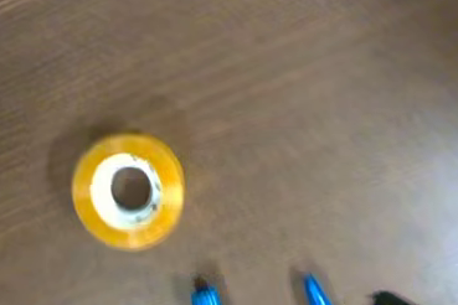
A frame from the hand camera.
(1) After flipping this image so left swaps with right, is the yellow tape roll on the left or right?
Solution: right
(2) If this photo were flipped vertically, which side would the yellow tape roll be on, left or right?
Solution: left
